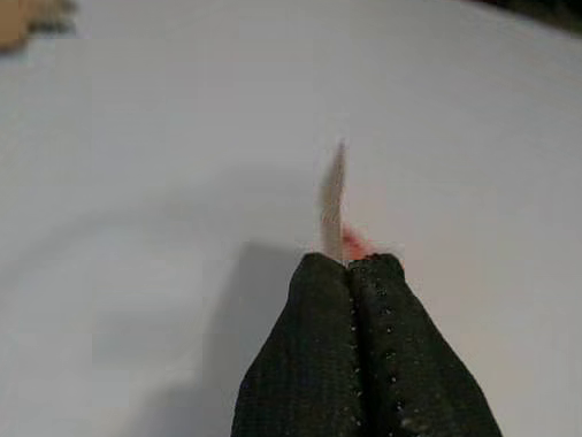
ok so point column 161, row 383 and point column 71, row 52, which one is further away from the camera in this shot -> point column 71, row 52
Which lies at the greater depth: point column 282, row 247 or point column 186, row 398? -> point column 282, row 247
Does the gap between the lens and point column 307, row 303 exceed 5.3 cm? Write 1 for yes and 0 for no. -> 1
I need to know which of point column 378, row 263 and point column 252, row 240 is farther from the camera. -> point column 252, row 240
